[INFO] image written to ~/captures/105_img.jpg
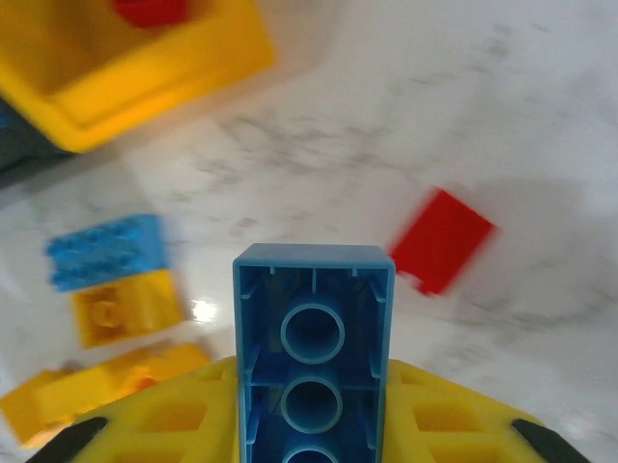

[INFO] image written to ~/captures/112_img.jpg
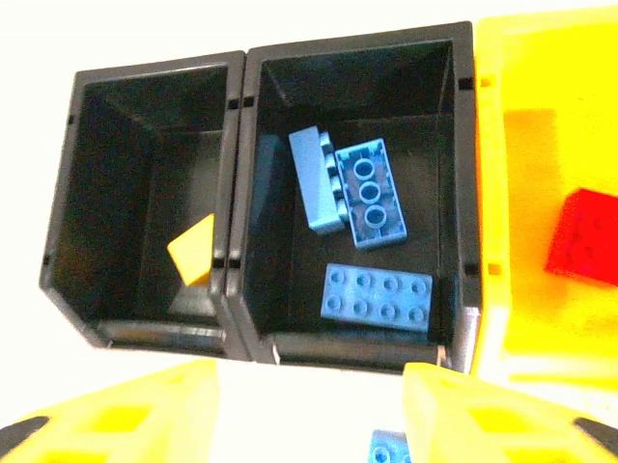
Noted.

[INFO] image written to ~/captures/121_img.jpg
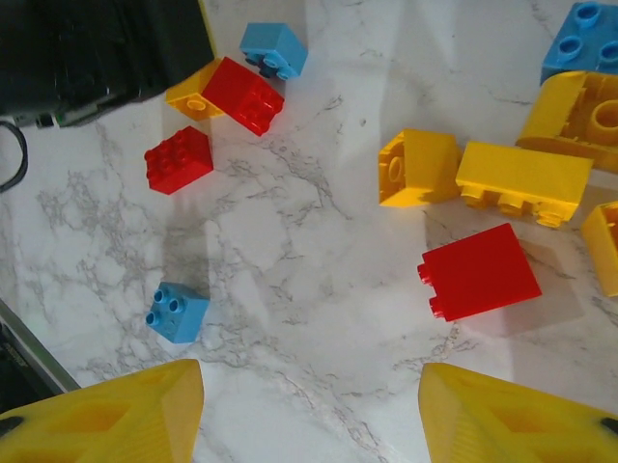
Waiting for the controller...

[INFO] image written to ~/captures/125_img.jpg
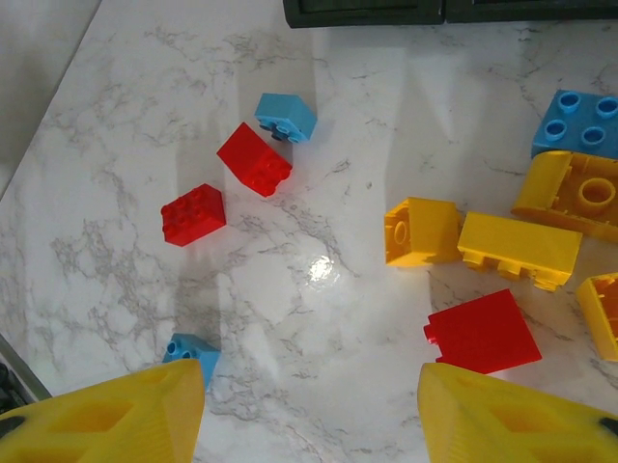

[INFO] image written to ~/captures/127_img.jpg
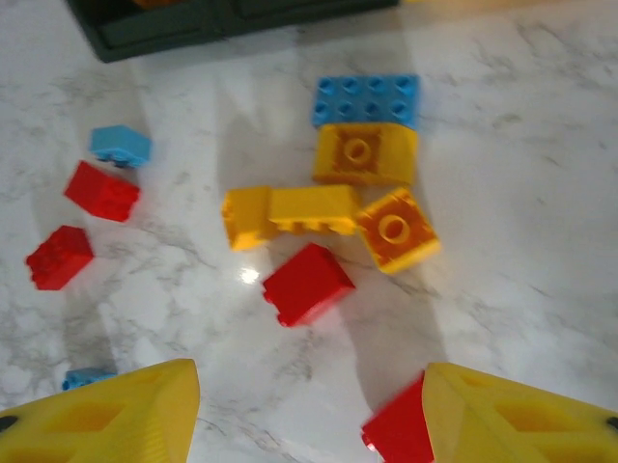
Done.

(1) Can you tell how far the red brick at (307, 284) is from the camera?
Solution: About 20.9 cm.
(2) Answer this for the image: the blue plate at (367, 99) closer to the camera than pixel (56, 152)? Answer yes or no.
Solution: Yes.
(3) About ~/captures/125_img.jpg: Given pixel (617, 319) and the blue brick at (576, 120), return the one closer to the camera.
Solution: Pixel (617, 319).
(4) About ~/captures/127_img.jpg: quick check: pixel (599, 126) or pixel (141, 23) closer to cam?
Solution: Pixel (599, 126).
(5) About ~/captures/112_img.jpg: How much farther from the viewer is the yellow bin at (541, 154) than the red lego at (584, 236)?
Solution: About 3.1 cm.
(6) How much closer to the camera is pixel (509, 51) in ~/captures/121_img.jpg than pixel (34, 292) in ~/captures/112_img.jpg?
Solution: 12.0 cm.
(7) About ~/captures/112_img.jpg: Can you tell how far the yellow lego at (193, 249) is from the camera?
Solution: About 24.8 cm.
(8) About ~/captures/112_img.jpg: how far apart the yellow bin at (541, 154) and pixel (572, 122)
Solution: About 2.8 cm.
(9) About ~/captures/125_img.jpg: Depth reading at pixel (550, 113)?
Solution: About 19.2 cm.
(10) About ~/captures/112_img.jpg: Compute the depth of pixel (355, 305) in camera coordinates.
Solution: About 22.7 cm.
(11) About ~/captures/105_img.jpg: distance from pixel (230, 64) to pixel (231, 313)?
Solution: About 12.5 cm.
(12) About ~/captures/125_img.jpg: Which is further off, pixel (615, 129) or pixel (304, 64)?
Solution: Pixel (304, 64).
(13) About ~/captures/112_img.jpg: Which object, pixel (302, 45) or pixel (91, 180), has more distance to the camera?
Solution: Pixel (91, 180).
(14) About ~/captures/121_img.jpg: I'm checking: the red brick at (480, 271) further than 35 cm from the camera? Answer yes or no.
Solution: No.
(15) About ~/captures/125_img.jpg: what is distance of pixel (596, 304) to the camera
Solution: About 14.5 cm.
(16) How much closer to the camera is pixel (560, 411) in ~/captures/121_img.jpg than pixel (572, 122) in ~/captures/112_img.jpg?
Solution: 16.9 cm.
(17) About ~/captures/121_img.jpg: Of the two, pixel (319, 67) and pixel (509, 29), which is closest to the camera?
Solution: Pixel (509, 29).
